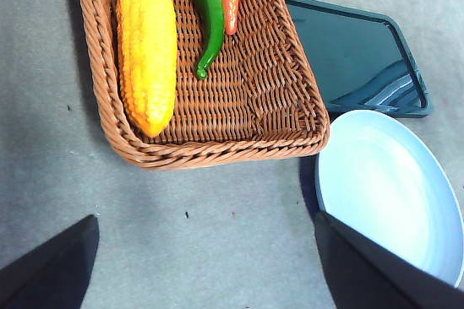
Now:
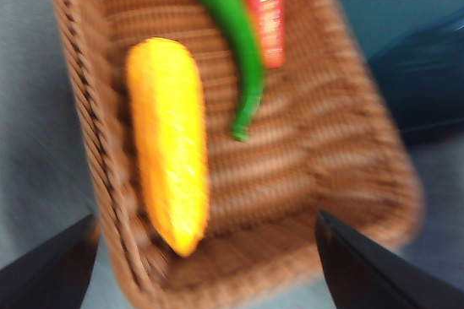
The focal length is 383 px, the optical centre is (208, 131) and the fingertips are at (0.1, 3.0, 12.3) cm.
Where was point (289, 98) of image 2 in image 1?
[240, 58]
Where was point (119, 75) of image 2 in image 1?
[109, 7]
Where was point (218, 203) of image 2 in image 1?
[178, 120]
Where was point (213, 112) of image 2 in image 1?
[181, 56]
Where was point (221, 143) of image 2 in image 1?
[186, 79]
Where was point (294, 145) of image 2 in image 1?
[241, 93]
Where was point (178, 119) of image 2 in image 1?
[160, 35]
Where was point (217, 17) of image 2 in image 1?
out of view
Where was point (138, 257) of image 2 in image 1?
[123, 115]
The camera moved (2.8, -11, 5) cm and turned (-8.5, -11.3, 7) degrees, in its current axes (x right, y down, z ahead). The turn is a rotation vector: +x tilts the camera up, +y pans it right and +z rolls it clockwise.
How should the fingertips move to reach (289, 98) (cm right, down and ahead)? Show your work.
In image 1: (240, 58)
Lens distortion: small
With the camera's turn undone = (240, 58) rotated by (8.5, 11.3, -7) degrees = (308, -15)
Shift in y = -15 - 98 = -113 px
Pixels from centre = -15 - 131 = -146 px
Depth = (focal length * move down - pixels from centre * move ahead) / shift = (383 * (-11) - (-146) * 5) / (-113) = (-4213 - (-730)) / (-113) = -3483 / (-113) = 30.8 cm
Right of the camera = (x - centre x) * depth / focal length = (289 - 208) * 30.8 / 383 = 6.5 cm
Down from the camera = (y - centre y) * depth / focal length = (98 - 131) * 30.8 / 383 = -2.7 cm
From the fingertips = (right, down, depth) - fingertips = (6.5, -2.7, 30.8) - (0.1, 3.0, 12.3) = (6.4, -5.7, 18.5) cm
Would the fingertips close on that exact spot? no
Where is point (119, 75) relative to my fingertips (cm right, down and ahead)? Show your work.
In image 1: (109, 7)
Lens distortion: small
With the camera's turn undone = (109, 7) rotated by (8.5, 11.3, -7) degrees = (165, -45)
Shift in y = -45 - 75 = -120 px
Pixels from centre = -45 - 131 = -176 px
Depth = (focal length * move down - pixels from centre * move ahead) / shift = (383 * (-11) - (-176) * 5) / (-120) = (-4213 - (-880)) / (-120) = -3333 / (-120) = 27.8 cm
Right of the camera = (x - centre x) * depth / focal length = (119 - 208) * 27.8 / 383 = -6.5 cm
Down from the camera = (y - centre y) * depth / focal length = (75 - 131) * 27.8 / 383 = -4.1 cm
From the fingertips = (right, down, depth) - fingertips = (-6.5, -4.1, 27.8) - (0.1, 3.0, 12.3) = (-6.6, -7.1, 15.5) cm
Would the fingertips close on that exact spot? no
